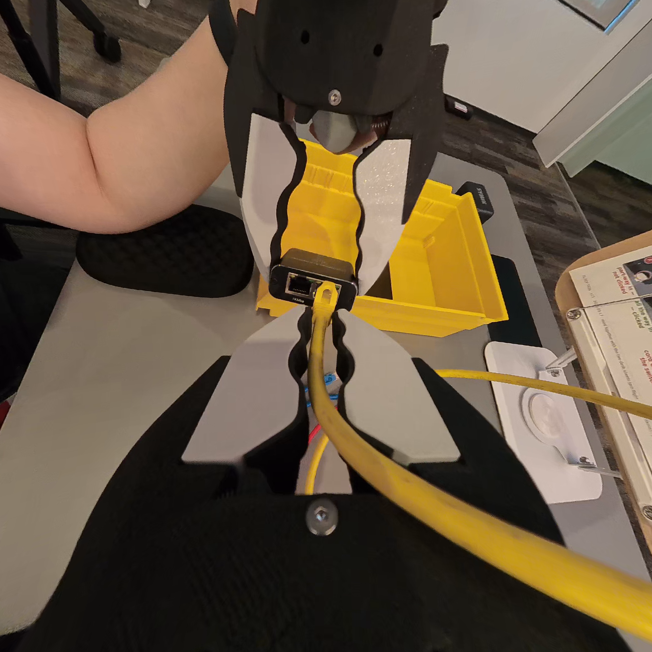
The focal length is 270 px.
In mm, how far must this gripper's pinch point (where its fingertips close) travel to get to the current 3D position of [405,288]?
323

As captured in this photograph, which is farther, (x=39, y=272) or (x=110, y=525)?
(x=39, y=272)

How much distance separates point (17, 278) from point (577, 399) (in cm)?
87.9

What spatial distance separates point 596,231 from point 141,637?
139.61 inches

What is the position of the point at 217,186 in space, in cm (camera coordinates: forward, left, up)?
(39.8, 15.7, 20.3)

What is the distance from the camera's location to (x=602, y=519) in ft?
1.27

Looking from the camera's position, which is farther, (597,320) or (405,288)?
(405,288)

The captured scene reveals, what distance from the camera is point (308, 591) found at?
0.04 metres

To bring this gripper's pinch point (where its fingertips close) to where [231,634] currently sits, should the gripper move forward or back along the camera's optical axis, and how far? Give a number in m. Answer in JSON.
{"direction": "back", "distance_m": 0.107}

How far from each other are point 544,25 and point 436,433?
11.140 ft

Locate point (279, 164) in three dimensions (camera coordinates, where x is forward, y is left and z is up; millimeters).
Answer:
(141, 24, 83)

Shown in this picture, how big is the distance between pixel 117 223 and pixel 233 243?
11.8cm

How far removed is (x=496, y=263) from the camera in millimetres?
540

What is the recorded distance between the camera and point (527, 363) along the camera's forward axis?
17.81 inches

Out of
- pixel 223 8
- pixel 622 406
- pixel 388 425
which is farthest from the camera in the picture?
pixel 223 8

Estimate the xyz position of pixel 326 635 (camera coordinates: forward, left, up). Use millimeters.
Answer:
(38, 0, -43)

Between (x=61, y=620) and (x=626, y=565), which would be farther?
(x=626, y=565)

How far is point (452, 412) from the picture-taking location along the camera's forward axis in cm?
7.5

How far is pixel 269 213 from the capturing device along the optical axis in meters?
0.15

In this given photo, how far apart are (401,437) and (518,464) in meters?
0.03

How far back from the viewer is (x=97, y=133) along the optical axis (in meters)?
0.24

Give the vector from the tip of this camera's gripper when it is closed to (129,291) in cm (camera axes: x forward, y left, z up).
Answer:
(16.1, 21.9, 3.2)

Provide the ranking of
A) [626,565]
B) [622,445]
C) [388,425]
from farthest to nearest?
1. [626,565]
2. [622,445]
3. [388,425]

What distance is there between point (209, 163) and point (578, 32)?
340.5cm

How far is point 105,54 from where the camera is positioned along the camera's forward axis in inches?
53.24

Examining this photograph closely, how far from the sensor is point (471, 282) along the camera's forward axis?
385 mm

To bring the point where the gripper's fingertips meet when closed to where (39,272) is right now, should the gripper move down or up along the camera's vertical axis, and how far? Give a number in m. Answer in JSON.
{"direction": "up", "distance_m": 0.072}
